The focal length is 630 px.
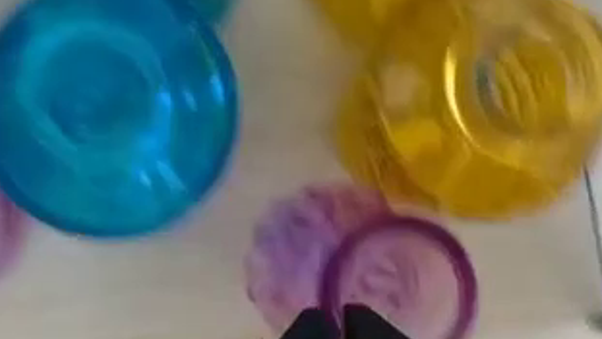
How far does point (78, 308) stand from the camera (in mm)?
234

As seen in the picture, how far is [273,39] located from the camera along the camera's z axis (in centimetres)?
25.4

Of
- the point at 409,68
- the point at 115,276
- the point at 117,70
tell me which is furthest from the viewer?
the point at 115,276

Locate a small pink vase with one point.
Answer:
(395, 279)

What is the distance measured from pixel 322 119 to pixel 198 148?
96mm

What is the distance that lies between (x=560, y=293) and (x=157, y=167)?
18.8 centimetres

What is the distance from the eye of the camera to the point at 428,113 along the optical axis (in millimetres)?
168

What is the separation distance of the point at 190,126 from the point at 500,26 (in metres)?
0.082

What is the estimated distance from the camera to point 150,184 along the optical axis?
0.162m

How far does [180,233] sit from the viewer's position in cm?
24.2

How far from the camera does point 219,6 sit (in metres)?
0.231

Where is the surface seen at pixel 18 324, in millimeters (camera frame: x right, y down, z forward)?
(-108, 59, 230)

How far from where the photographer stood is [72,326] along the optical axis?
0.766 ft

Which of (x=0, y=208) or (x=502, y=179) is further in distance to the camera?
(x=0, y=208)

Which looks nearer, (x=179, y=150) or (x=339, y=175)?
(x=179, y=150)

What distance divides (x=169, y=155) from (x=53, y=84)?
0.107 ft

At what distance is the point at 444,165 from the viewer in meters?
0.171

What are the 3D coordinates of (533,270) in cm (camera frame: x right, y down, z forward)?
(9.7, 4.2, 26.4)
